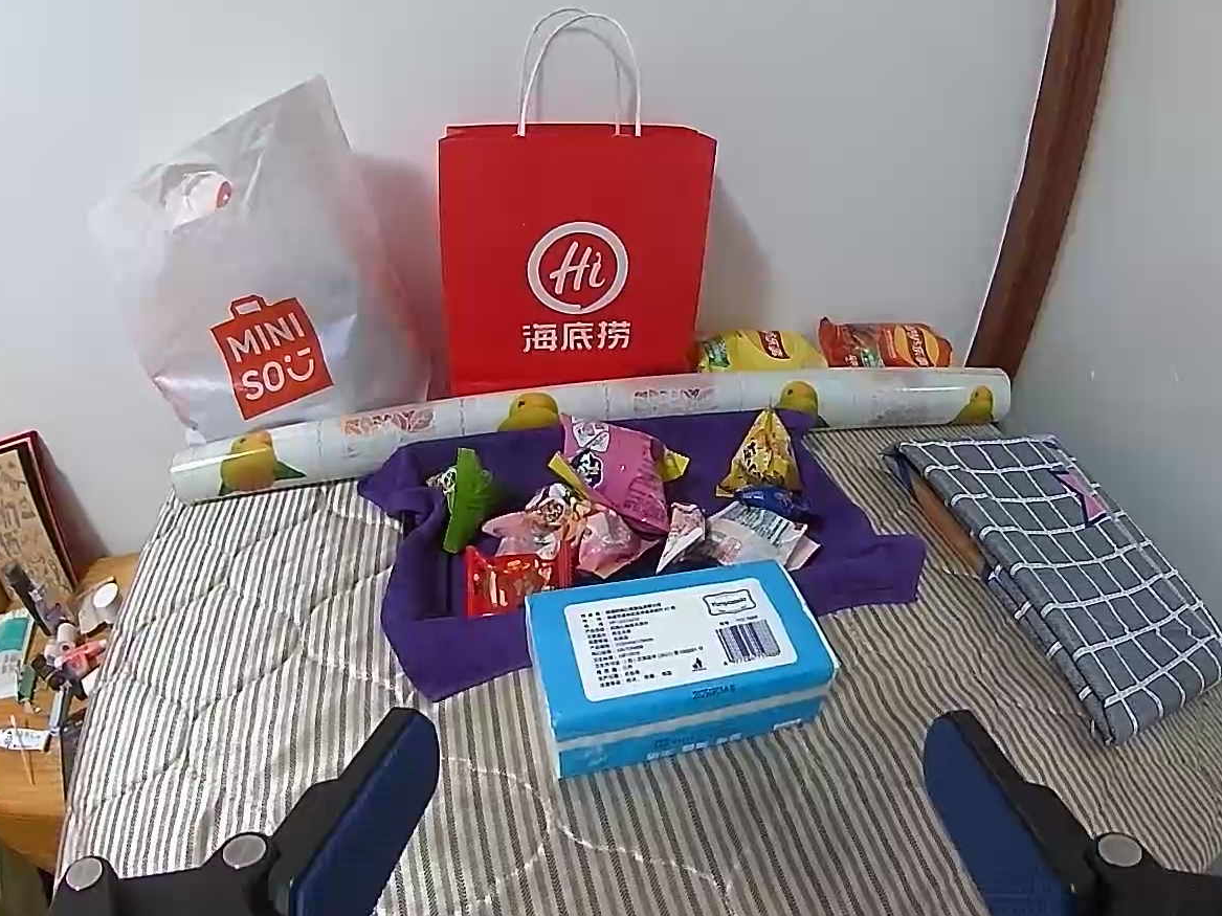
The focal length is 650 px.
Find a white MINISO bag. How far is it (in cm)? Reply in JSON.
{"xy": [259, 295], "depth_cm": 38.9}
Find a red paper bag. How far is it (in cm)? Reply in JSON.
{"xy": [573, 229], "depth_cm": 47.1}
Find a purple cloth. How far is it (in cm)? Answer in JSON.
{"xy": [444, 650], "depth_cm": 34.9}
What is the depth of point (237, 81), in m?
0.356
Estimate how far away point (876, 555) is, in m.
0.439
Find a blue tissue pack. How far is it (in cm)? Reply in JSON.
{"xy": [671, 664], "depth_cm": 32.2}
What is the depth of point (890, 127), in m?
0.580
